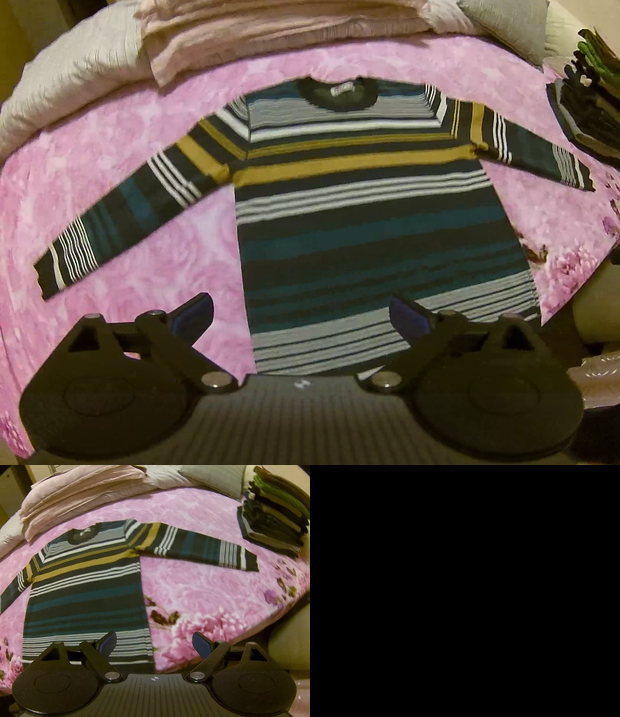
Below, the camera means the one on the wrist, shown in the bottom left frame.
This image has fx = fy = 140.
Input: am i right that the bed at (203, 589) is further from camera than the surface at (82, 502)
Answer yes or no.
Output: No.
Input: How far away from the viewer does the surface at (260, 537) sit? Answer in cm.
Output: Depth: 44.1 cm.
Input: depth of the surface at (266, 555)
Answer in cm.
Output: Close to 43.0 cm.
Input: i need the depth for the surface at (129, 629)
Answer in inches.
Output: Around 14.6 in.
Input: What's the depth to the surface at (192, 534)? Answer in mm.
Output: About 490 mm from the camera.
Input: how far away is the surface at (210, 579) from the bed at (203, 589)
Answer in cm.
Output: Somewhere around 4.4 cm.
